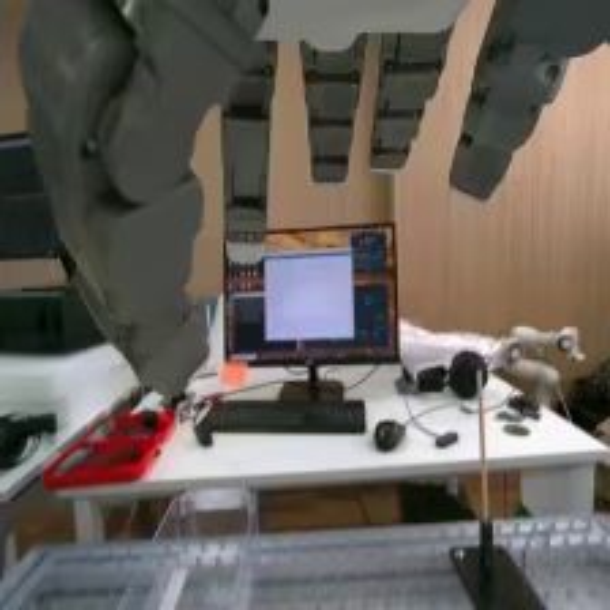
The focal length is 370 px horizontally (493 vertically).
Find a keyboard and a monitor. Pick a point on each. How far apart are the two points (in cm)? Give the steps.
Keyboard: at (232, 415), depth: about 100.1 cm
Monitor: at (314, 298), depth: about 112.8 cm
Offset across the image: about 32.5 cm
Depth offset = 112.8 - 100.1 = 12.7 cm
Straight-line distance = sqrt(offset across the image^2 + depth offset^2) = sqrt(32.5^2 + 12.7^2) = 34.9 cm
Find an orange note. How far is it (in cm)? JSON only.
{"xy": [232, 374], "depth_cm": 111.9}
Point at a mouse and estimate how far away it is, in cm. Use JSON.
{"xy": [388, 434], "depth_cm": 83.6}
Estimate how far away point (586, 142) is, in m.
2.631
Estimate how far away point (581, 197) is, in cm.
265.2
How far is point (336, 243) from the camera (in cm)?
113.0
